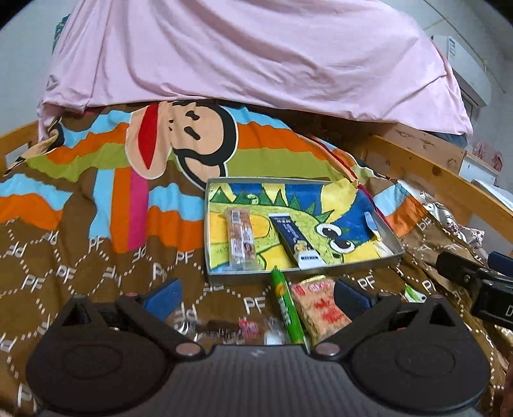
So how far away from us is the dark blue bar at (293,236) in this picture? about 399 millimeters
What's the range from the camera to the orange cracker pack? about 274 millimeters
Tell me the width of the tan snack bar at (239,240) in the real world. about 39 millimeters
